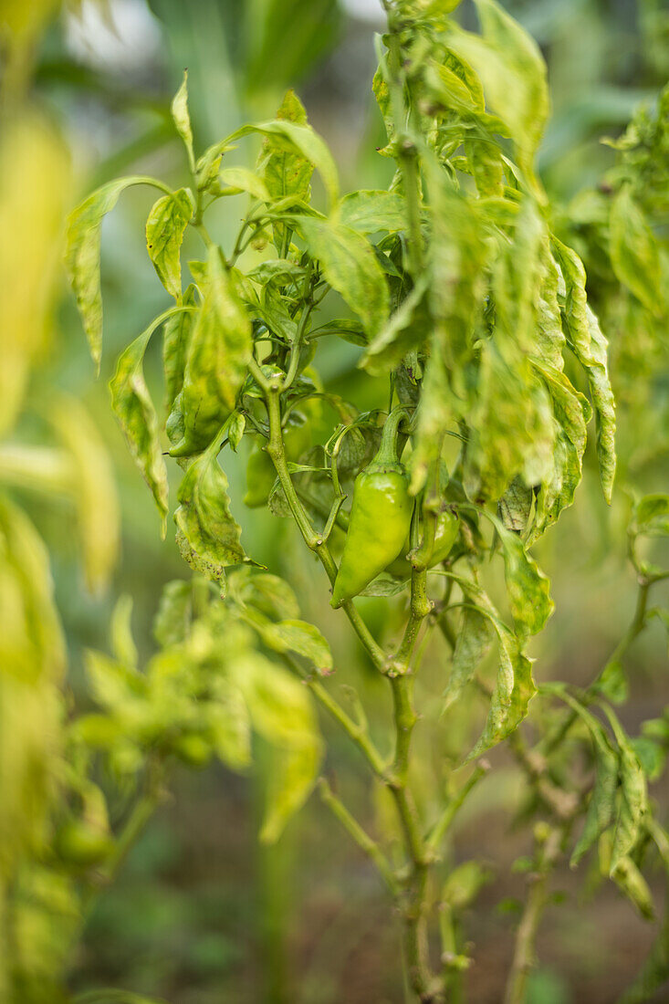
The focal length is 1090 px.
**Question:** Which of the two, the diseased leaf located at (590, 359) or the green pepper located at (376, 517), is bigger when measured along its longest axis?
(A) the diseased leaf
(B) the green pepper
**Answer:** A

**Question:** Not the pixel distance, the real one: how far is the yellowing leaf located at (140, 417) from the green pepper located at (376, 517)?
(A) 3.9 inches
(B) 6.6 inches
(C) 2.3 inches
(D) 1.4 inches
**Answer:** A

**Question:** Tell me how far into the scene the green pepper located at (376, 517) sits, measured from the camera.
(A) 15.4 inches
(B) 7.0 inches
(C) 3.2 inches
**Answer:** A

